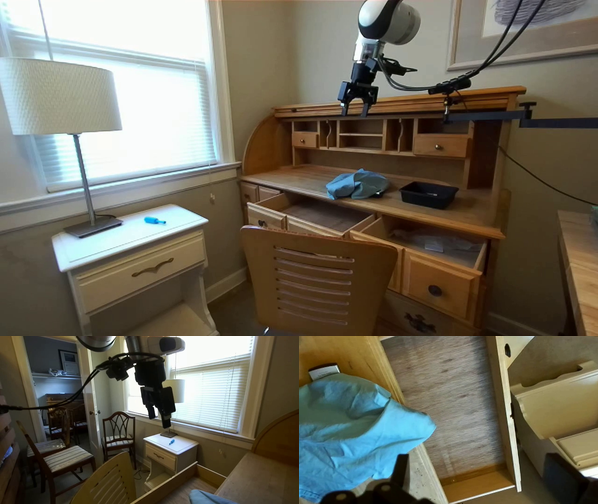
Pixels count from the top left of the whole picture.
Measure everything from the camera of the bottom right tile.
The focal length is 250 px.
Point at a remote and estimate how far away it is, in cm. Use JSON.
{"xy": [325, 371], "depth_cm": 43.0}
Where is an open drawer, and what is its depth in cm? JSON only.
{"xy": [446, 391], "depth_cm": 62.5}
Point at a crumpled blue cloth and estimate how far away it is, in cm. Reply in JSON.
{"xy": [330, 431], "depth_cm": 43.8}
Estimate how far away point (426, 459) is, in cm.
58.4
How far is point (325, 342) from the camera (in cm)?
42.8
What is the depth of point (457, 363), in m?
0.59
